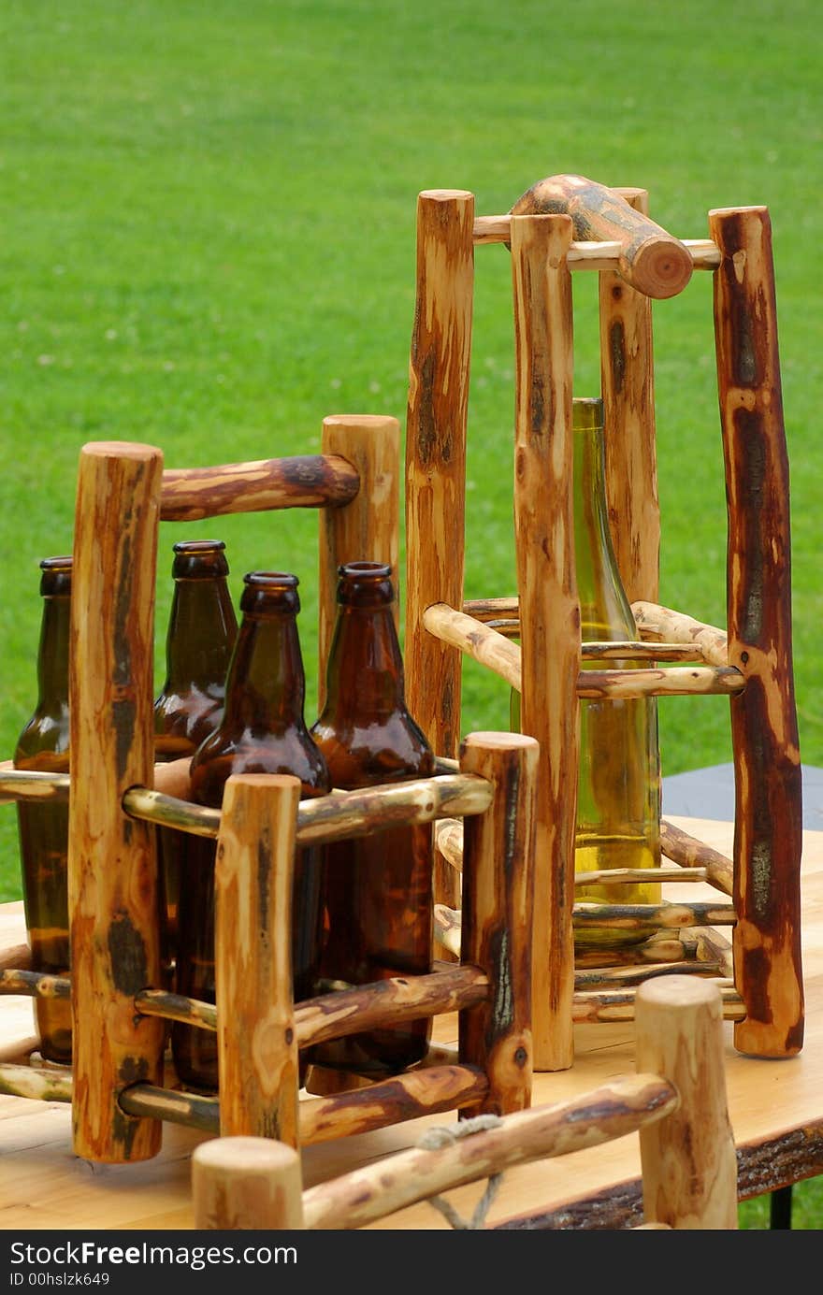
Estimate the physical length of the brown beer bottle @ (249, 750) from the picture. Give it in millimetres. 219 mm.
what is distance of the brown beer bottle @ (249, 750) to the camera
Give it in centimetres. 124.0 cm from the camera.
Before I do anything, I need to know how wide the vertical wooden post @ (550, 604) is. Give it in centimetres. About 2.5 cm across.
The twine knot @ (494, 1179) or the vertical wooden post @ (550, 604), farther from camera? The vertical wooden post is the more distant one.
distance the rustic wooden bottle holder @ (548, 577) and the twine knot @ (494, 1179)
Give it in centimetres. Somewhere around 39.8 cm.
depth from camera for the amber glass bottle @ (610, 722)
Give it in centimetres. The amber glass bottle @ (610, 722) sits about 156.3 cm away.
